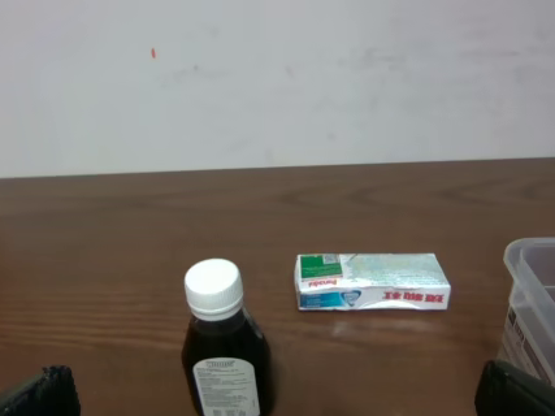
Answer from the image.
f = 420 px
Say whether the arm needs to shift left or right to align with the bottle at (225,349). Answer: left
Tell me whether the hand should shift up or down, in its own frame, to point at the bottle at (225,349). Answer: down
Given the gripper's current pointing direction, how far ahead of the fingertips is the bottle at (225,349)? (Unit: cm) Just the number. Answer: 10.9
